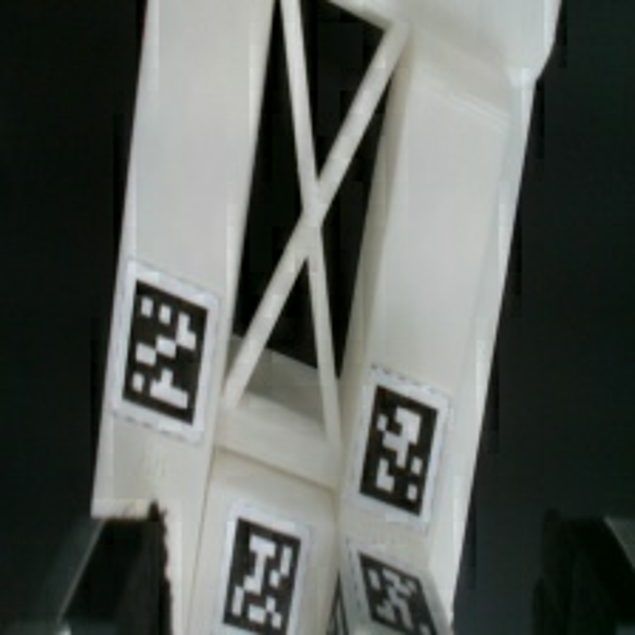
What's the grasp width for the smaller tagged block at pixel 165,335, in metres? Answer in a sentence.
To fit around the smaller tagged block at pixel 165,335, the fingers should spread 0.025 metres.
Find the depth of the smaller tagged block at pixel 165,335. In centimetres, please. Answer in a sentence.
From the viewpoint of this photo, the smaller tagged block at pixel 165,335 is 12.4 centimetres away.
